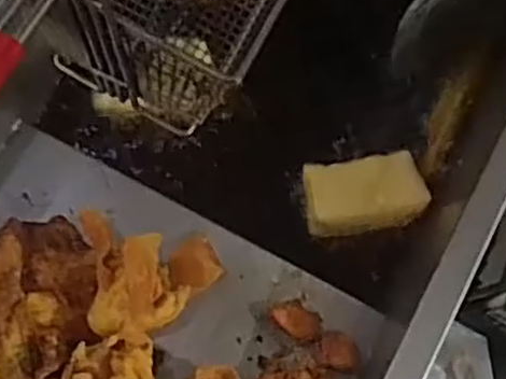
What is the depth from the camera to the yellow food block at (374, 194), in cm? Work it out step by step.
Edge pixels: (304, 203), (427, 186)
Actual size across the line of sight ~ 11.0 cm
Apparent size = sqrt((427 - 304)**2 + (203 - 186)**2) = 124 px
Focal length ~ 750 px
Distance from the camera = focal length * actual size / apparent size = 750 * 11.0 / 124 = 66.5 cm
